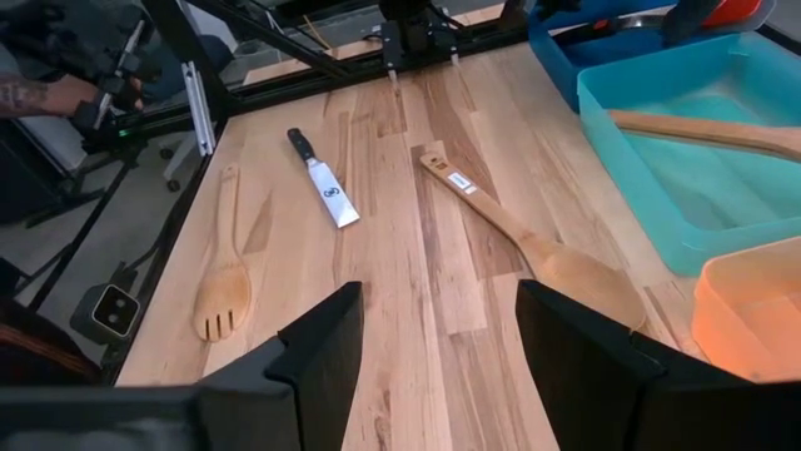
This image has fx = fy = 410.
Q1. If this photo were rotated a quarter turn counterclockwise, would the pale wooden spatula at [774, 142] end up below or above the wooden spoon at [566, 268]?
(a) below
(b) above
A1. (b) above

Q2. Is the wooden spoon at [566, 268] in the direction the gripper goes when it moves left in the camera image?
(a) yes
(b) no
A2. (b) no

